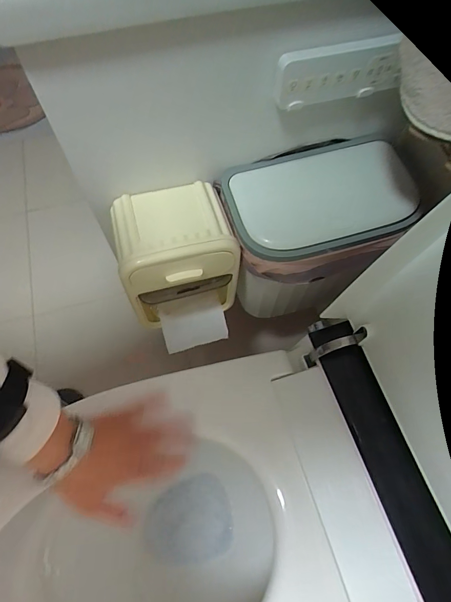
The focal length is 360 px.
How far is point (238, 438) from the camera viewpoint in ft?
1.507

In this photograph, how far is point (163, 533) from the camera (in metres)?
0.595

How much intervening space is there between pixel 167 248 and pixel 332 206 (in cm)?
22.8

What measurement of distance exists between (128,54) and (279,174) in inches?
9.71

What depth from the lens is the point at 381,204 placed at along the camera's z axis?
462mm

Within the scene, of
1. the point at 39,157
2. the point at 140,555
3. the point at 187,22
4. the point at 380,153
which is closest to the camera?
the point at 187,22

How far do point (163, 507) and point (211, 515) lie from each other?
0.084 metres

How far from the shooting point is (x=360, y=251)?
0.489 metres

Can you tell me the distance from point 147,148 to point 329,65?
23.0 centimetres

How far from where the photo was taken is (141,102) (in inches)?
15.06

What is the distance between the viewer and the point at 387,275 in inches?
15.90

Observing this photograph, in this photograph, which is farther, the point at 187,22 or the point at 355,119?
the point at 355,119

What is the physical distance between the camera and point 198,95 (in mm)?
392

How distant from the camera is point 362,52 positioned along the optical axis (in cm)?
40.1

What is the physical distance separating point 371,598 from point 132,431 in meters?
0.323

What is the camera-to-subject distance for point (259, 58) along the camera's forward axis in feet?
1.235

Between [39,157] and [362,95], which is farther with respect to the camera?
[39,157]

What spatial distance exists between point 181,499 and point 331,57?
69.4 cm

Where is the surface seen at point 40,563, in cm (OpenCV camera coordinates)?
(-23.5, 33.3, 45.2)

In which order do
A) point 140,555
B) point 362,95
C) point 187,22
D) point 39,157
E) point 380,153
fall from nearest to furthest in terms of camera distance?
1. point 187,22
2. point 362,95
3. point 380,153
4. point 140,555
5. point 39,157

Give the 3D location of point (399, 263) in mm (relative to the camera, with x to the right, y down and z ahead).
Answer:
(187, -41, 384)

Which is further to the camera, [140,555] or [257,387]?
[140,555]

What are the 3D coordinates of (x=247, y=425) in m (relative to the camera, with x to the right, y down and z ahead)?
(0.029, 0.164, 0.471)
